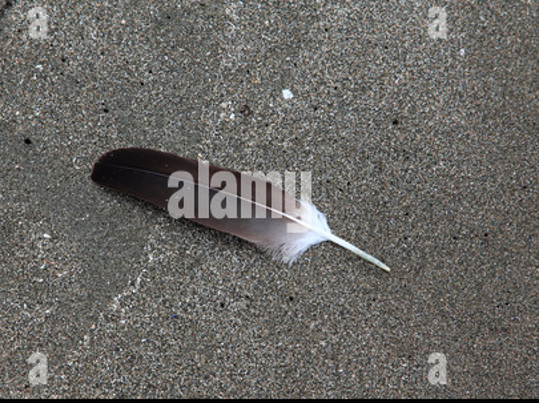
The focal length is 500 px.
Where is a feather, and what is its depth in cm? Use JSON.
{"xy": [220, 201], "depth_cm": 22.3}
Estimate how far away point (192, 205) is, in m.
0.22
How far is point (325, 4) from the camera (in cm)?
24.1
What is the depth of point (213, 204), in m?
0.22
